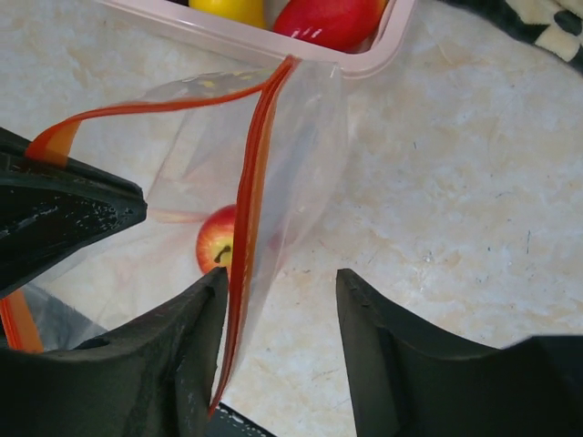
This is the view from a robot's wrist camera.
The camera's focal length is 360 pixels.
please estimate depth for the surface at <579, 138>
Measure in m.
approx. 0.35 metres
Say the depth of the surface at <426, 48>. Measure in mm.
approx. 361 millimetres
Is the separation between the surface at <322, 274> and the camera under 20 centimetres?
no
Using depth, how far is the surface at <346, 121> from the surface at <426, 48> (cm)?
approx. 11 centimetres
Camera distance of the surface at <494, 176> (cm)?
approx. 36 centimetres
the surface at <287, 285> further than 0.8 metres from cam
no
